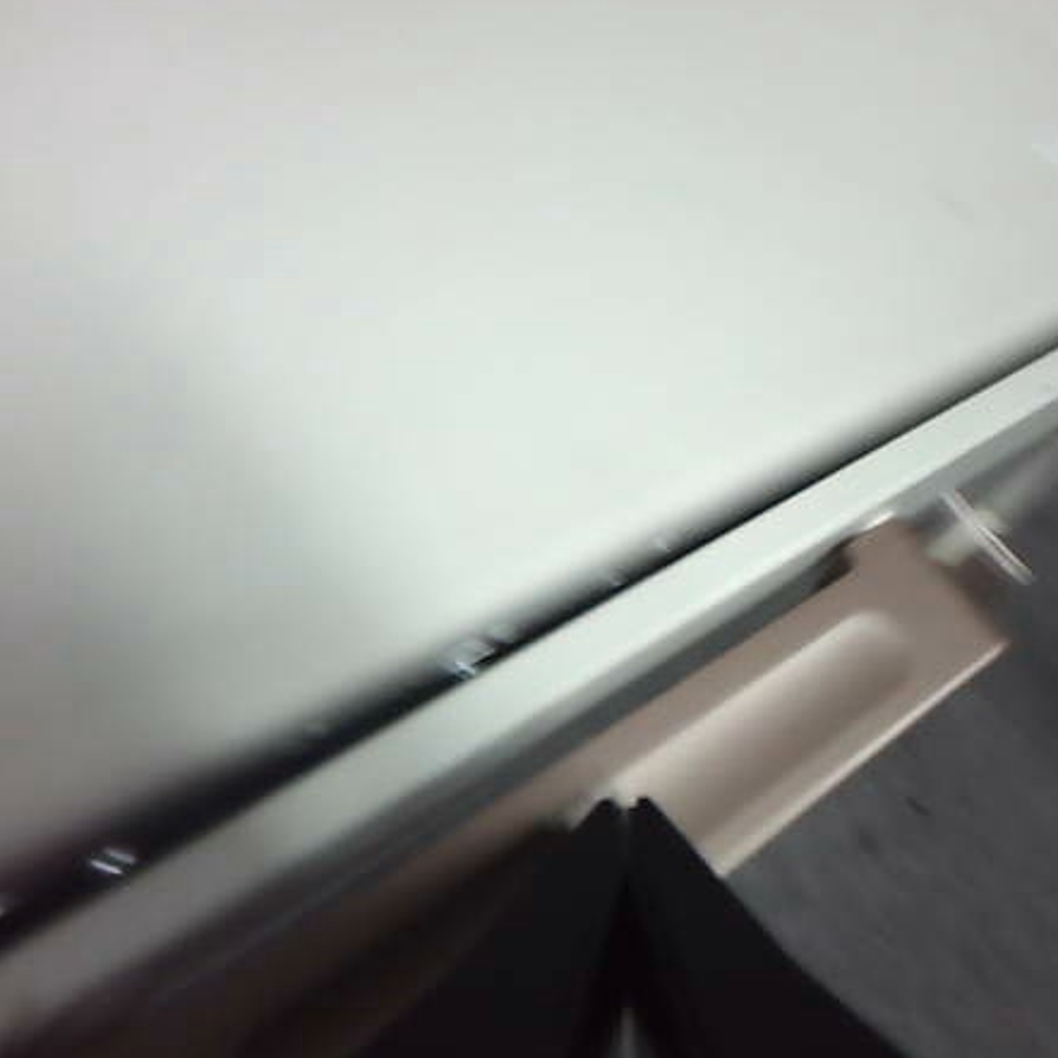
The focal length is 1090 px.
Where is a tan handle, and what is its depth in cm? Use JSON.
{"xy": [761, 732], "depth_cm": 13.8}
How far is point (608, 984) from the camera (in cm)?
10.2
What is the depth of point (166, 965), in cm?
10.0
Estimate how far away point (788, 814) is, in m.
0.133
